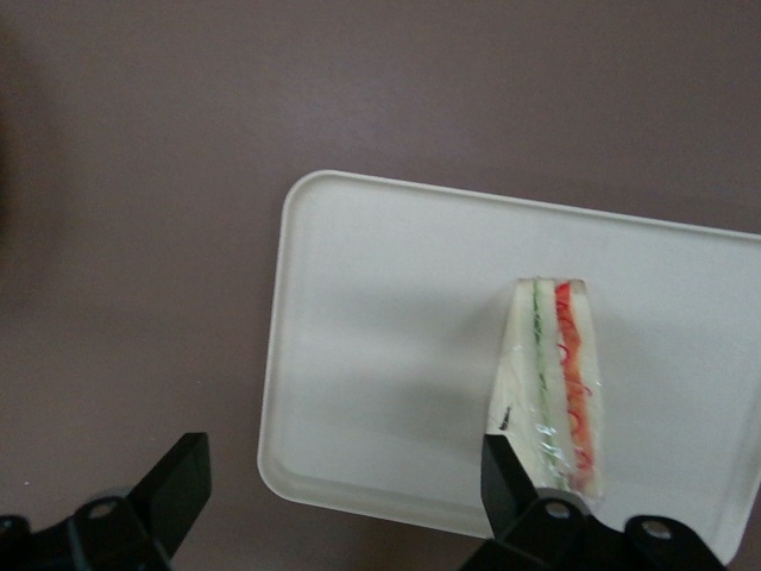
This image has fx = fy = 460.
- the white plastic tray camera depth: 34.9 cm
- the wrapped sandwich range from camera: 31.2 cm
